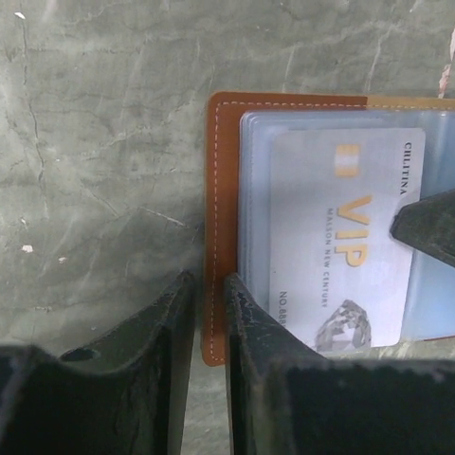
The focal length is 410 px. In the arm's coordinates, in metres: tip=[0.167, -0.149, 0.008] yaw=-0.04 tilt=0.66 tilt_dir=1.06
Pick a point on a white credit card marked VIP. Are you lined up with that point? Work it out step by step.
White credit card marked VIP: pixel (345, 171)
Spot straight below the gripper: (207, 275)
Gap right in the image ≈ 0.047 m
Gap up in the image ≈ 0.038 m
Image right, in the arm's axes = (cos(yaw), sin(yaw)) = (cos(-0.04), sin(-0.04)) = (0.999, -0.040)
Image up, in the arm's axes = (-sin(yaw), cos(yaw)) = (0.040, 0.999)
Move = gap right · image right + gap up · image up = 0.047 · (0.999, -0.040) + 0.038 · (0.040, 0.999) = (0.048, 0.036) m
Goal = tip + move = (0.167, -0.149) + (0.048, 0.036) = (0.215, -0.113) m
Length of the move = √(0.048² + 0.036²) = 0.060 m
Lined up (within 0.02 m)? 0.060 ≥ 0.02, so no
